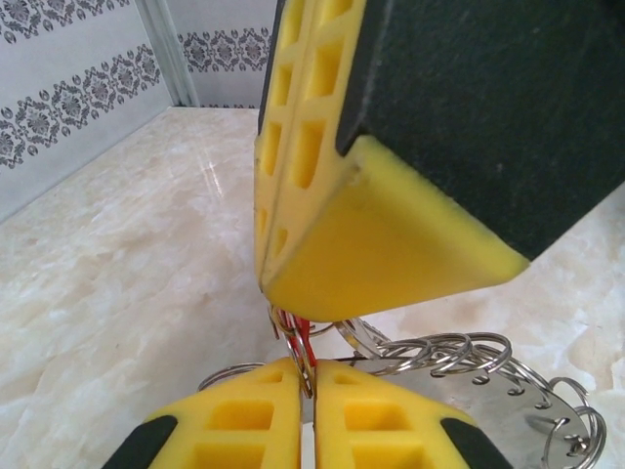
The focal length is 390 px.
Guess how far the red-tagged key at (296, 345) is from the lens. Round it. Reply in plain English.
The red-tagged key at (296, 345) lies at roughly 9 cm from the camera.
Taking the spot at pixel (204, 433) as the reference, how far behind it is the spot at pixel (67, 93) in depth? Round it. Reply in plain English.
Behind the spot at pixel (204, 433), at a greater camera distance, sits the spot at pixel (67, 93), by 52 cm.
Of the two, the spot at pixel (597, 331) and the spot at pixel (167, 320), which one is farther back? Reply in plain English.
Of the two, the spot at pixel (597, 331) and the spot at pixel (167, 320), the farther is the spot at pixel (167, 320).
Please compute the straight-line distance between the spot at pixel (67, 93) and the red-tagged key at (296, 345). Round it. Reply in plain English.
The distance separating the spot at pixel (67, 93) and the red-tagged key at (296, 345) is roughly 65 cm.
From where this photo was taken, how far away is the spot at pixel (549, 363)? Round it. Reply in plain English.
In camera coordinates, the spot at pixel (549, 363) has a depth of 24 cm.
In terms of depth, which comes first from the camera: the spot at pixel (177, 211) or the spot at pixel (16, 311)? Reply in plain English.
Looking at the spot at pixel (177, 211) and the spot at pixel (16, 311), the camera sits closer to the spot at pixel (16, 311).
